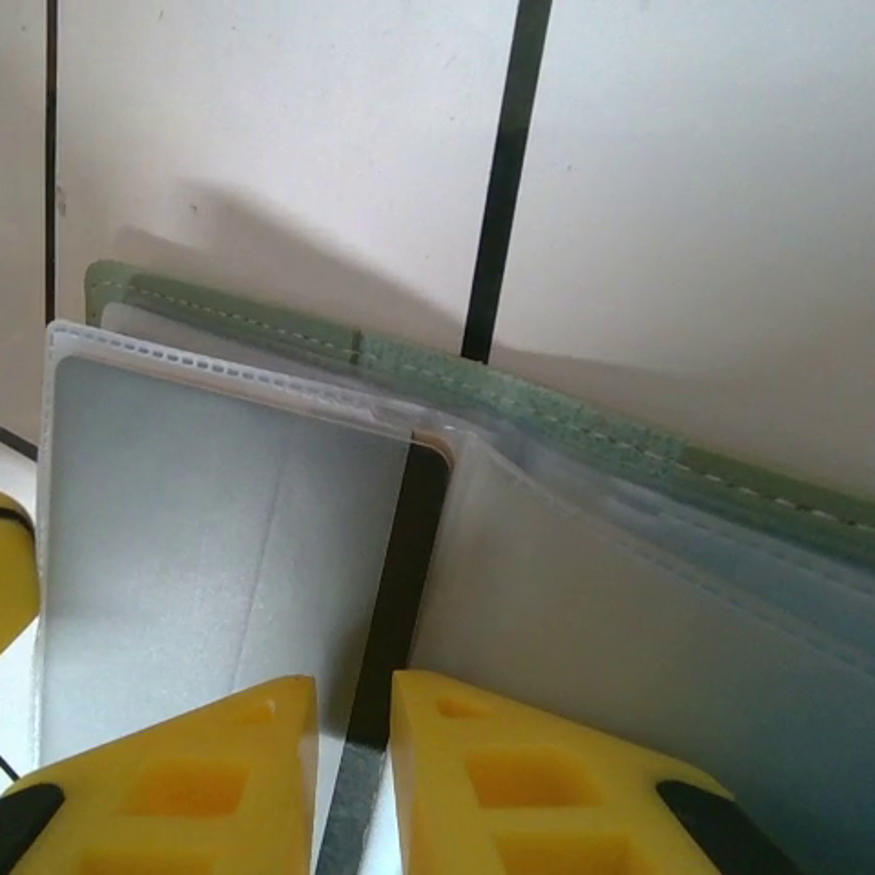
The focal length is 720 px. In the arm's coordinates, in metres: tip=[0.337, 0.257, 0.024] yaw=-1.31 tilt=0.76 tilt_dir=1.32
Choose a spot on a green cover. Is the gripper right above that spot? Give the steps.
Green cover: pixel (854, 529)
Going straight down, the gripper lands at: (375, 699)
Gap right in the image ≈ 0.051 m
Gap up in the image ≈ 0.029 m
Image right, in the arm's axes = (cos(yaw), sin(yaw)) = (cos(-1.31), sin(-1.31)) = (0.258, -0.966)
Image up, in the arm's axes = (-sin(yaw), cos(yaw)) = (0.966, 0.258)
Move = gap right × image right + gap up × image up = 0.051 × (0.258, -0.966) + 0.029 × (0.966, 0.258) = (0.041, -0.042) m
Goal = tip + move = (0.337, 0.257) + (0.041, -0.042) = (0.378, 0.215) m
Distance to move = √(0.041² + (-0.042)²) = 0.059 m
Lined up (within 0.02 m)? 0.059 ≥ 0.02, so no
